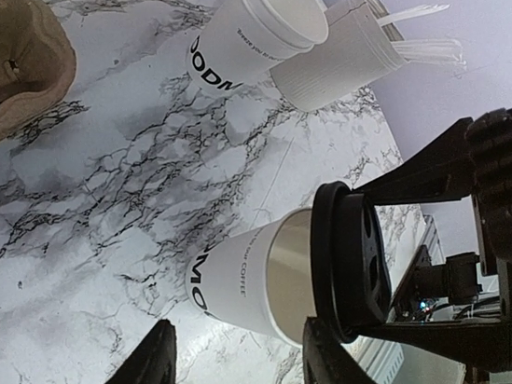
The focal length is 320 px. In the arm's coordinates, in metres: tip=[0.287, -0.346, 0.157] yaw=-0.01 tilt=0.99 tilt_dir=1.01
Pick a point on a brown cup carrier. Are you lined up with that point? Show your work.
Brown cup carrier: pixel (3, 55)
Where the gripper would land if it went straight down: (112, 302)
Error right in the picture ≈ -0.117 m
Error up in the picture ≈ 0.163 m
Picture right, in the arm's axes = (cos(yaw), sin(yaw)) = (cos(-0.01), sin(-0.01)) = (1.000, -0.010)
Picture up, in the arm's axes = (-sin(yaw), cos(yaw)) = (0.010, 1.000)
Move = error right * picture right + error up * picture up = -0.117 * (1.000, -0.010) + 0.163 * (0.010, 1.000) = (-0.115, 0.164) m
Target = tip + move = (0.287, -0.346) + (-0.115, 0.164) = (0.172, -0.182) m
Distance to move = sqrt((-0.115)^2 + 0.164^2) = 0.200 m
Lined up (within 0.02 m)? 0.200 >= 0.02, so no
